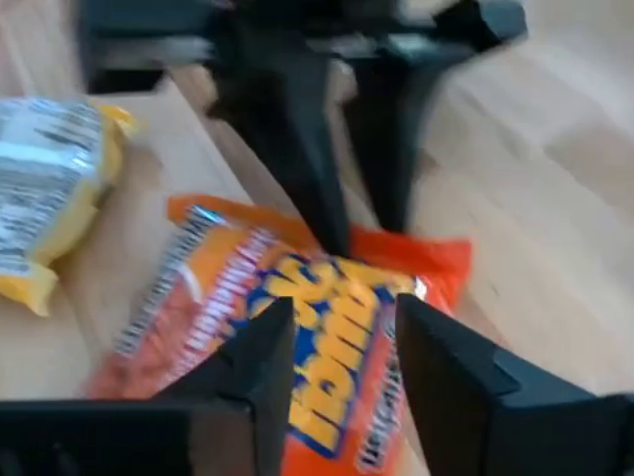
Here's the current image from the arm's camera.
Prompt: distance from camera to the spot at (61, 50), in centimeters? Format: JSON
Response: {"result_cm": 29.7}

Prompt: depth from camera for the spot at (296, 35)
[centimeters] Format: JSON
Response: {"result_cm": 14.7}

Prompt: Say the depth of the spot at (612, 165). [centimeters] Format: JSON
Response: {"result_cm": 20.2}

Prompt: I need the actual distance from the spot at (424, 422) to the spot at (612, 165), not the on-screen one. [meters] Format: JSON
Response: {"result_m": 0.180}

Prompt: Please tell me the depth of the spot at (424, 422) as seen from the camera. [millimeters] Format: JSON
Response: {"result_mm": 84}

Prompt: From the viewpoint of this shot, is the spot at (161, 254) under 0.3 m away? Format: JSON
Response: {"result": true}

